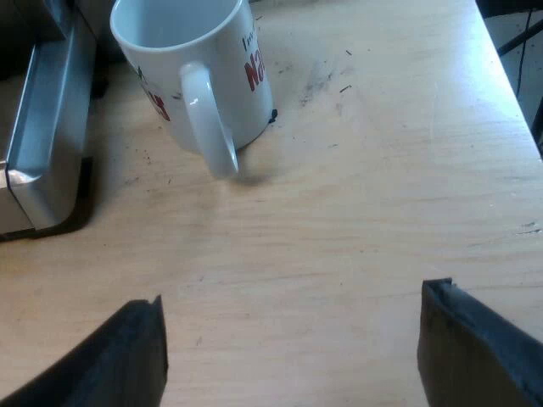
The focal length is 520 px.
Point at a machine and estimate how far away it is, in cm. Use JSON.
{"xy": [41, 135], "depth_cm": 33.1}
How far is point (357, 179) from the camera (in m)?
0.334
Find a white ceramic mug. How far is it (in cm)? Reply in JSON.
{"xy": [182, 71], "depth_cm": 29.5}
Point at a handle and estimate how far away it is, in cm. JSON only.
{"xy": [210, 123], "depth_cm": 28.4}
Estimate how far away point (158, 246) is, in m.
0.334
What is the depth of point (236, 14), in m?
0.295
